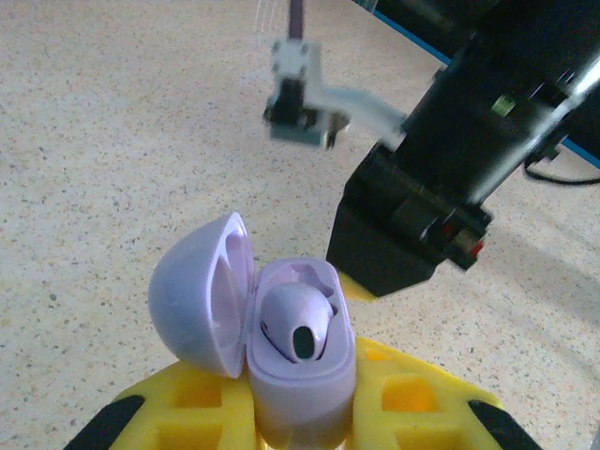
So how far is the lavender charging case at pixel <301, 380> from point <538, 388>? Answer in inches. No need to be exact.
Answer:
12 inches.
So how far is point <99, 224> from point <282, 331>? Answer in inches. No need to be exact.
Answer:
10 inches.
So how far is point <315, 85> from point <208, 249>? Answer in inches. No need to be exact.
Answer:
5 inches.
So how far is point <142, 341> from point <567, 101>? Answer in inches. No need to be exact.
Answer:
10 inches.
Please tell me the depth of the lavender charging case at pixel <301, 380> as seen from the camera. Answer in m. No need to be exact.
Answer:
0.06 meters.
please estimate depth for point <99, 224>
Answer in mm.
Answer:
269 millimeters.
